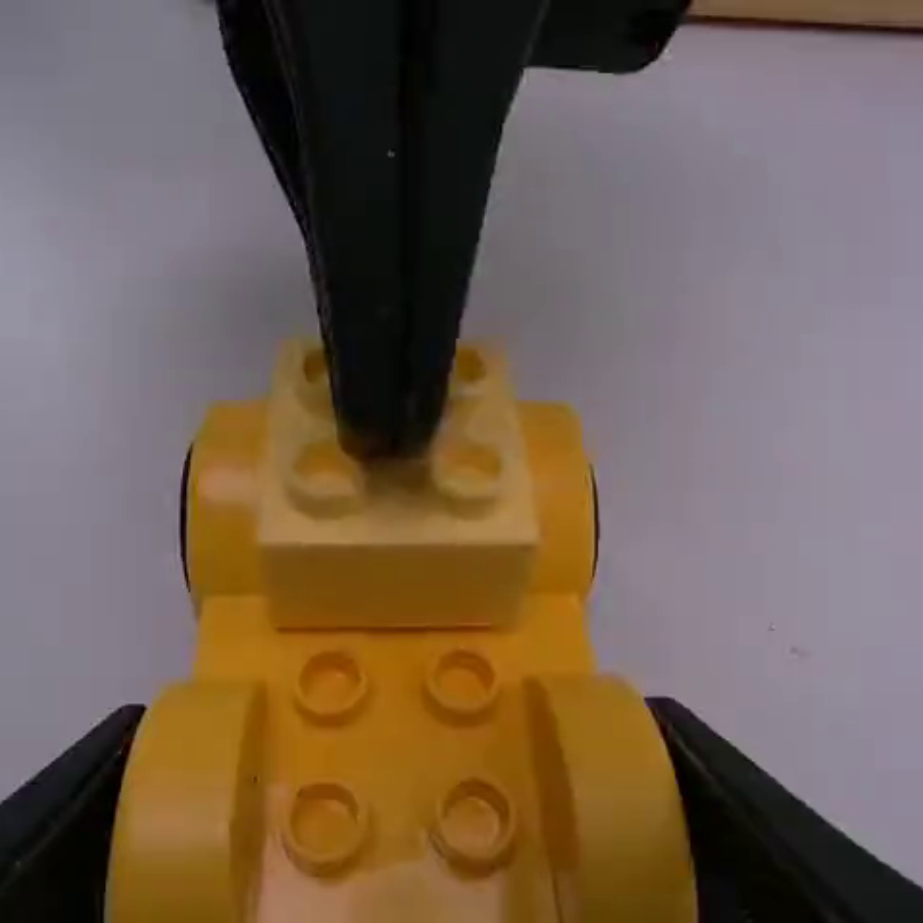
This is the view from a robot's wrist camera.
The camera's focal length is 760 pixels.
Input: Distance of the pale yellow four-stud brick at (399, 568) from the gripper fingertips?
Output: 2.4 centimeters
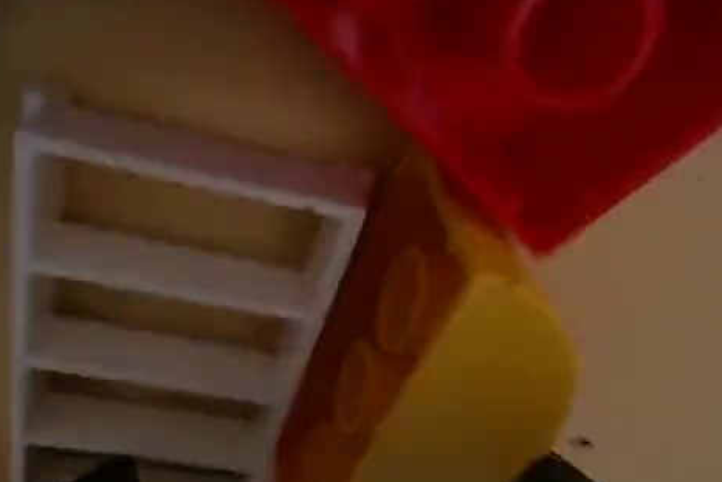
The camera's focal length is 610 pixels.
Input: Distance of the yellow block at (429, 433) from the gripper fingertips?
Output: 3.5 centimeters
